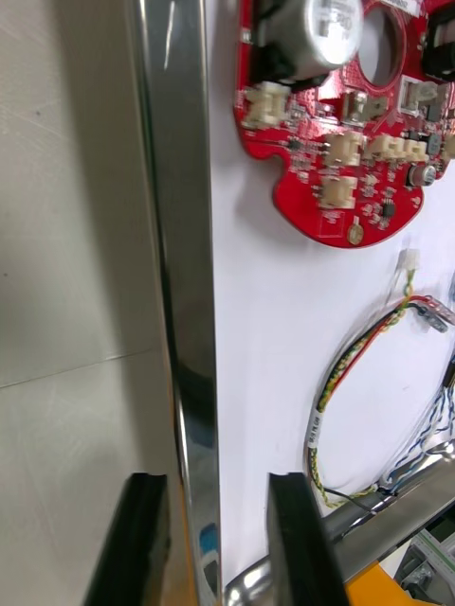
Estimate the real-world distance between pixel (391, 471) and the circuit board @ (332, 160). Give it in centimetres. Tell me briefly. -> The real-world distance between pixel (391, 471) and the circuit board @ (332, 160) is approximately 26.1 cm.
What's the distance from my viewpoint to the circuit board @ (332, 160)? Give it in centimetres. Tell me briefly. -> In camera coordinates, the circuit board @ (332, 160) has a depth of 10.1 cm.
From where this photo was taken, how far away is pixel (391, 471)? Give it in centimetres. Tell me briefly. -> Relative to the camera, pixel (391, 471) sits at a depth of 27.7 cm.
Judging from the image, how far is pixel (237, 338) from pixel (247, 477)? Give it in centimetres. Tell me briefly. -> The Euclidean distance from pixel (237, 338) to pixel (247, 477) measures 8.5 cm.
